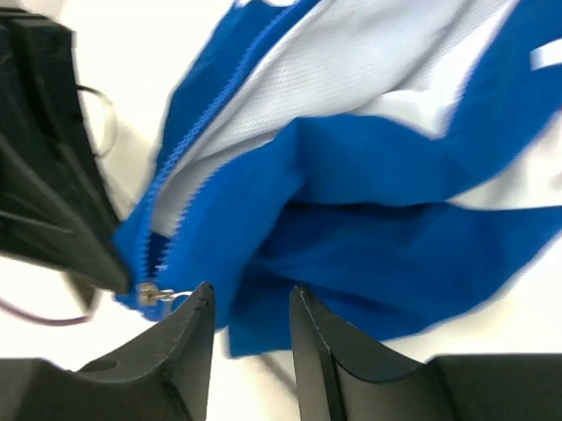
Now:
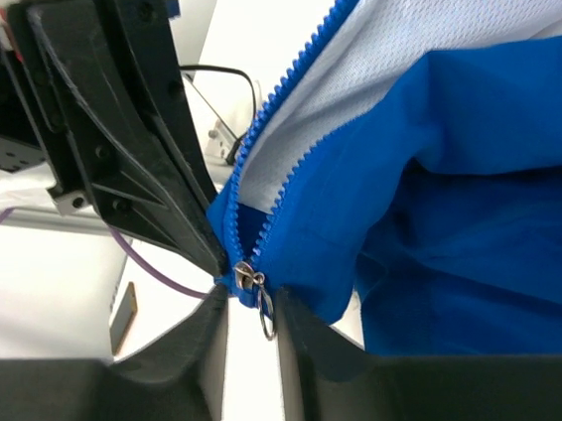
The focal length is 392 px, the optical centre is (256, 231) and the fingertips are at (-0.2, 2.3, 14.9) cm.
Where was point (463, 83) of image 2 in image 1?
[320, 145]
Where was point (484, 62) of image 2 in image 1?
[333, 128]
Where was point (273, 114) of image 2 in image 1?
[183, 156]
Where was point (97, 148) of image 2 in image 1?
out of view
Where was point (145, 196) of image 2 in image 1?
[40, 219]
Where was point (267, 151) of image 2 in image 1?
[173, 186]
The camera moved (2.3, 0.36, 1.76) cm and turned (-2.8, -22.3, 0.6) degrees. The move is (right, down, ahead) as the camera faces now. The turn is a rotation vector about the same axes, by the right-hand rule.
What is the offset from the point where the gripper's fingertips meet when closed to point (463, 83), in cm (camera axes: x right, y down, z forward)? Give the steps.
Same point in image 1: (320, 145)
Lens distortion: small
Without the rotation = (320, 145) rotated by (2.8, 22.3, -0.6) degrees = (498, 107)
Disparity in x = 498 - 463 = 35 px
Pixels from centre = 498 - 256 = 242 px
Depth = (focal length * move right - pixels from centre * move ahead) / disparity = (392 * 2.3 - 242 * 1.76) / 35 = (901.6 - 425.92) / 35 = 475.68 / 35 = 13.6 cm
Right of the camera = (x - centre x) * depth / focal length = (463 - 256) * 13.6 / 392 = 7.2 cm
Down from the camera = (y - centre y) * depth / focal length = (83 - 231) * 13.6 / 392 = -5.1 cm
Offset = (right, down, depth) - fingertips = (7.2, -5.1, 13.6) - (-0.2, 2.3, 14.9) = (7.4, -7.4, -1.3) cm
If I closed now, would that point be between the fingertips? no
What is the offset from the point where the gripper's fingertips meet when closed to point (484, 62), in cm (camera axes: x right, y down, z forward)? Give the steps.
Same point in image 1: (333, 128)
Lens distortion: small, but the parallax is too slight for a reliable depth
Estimated depth ~ 13.8 cm
Right of the camera ~ 8.1 cm
Down from the camera ~ -6.1 cm
Offset = (right, down, depth) - fingertips = (8.1, -6.1, 13.8) - (-0.2, 2.3, 14.9) = (8.3, -8.4, -1.1) cm
If I closed now, would that point be between the fingertips? no
